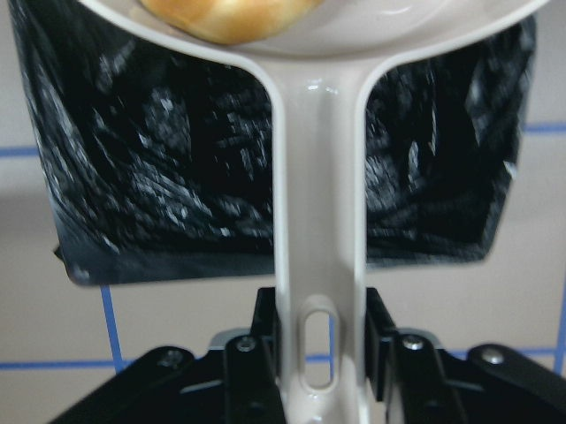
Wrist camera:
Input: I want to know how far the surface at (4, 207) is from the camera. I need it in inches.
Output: 16.3 in
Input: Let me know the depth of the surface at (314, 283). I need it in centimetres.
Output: 14.6 cm
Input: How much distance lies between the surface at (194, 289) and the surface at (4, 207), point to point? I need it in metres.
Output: 0.205 m
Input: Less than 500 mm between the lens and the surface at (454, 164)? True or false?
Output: true
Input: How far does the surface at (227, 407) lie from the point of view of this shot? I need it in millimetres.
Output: 79 mm
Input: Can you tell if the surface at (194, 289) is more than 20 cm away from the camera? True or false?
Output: true
